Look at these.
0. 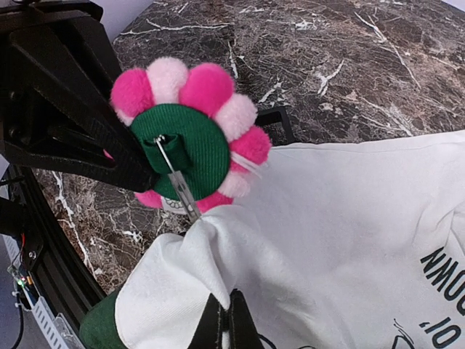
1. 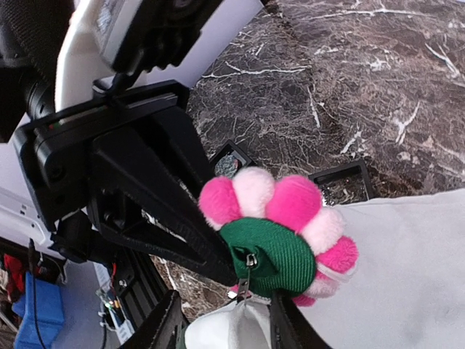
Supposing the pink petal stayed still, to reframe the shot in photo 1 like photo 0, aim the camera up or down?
Down

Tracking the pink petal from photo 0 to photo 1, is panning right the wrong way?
No

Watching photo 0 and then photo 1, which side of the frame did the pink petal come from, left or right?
Left

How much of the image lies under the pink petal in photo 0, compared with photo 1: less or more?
More

